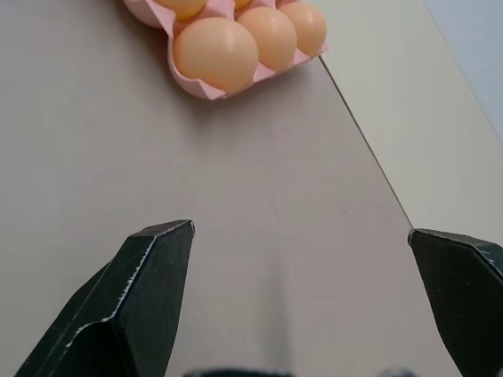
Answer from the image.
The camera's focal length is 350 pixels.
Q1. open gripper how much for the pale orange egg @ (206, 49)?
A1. 44 mm

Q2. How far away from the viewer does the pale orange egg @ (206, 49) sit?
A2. 183 mm

